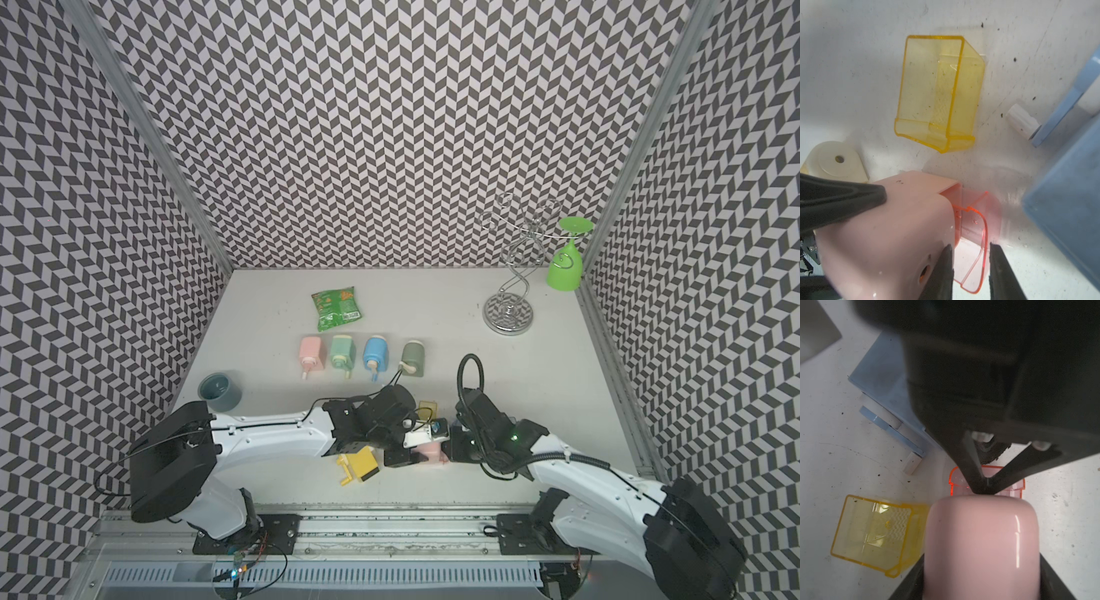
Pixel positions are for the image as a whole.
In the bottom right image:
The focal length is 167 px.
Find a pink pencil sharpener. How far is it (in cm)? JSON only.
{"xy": [980, 546], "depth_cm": 7.1}
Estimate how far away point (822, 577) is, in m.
0.15
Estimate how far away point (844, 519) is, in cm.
16.1
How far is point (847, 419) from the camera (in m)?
0.18
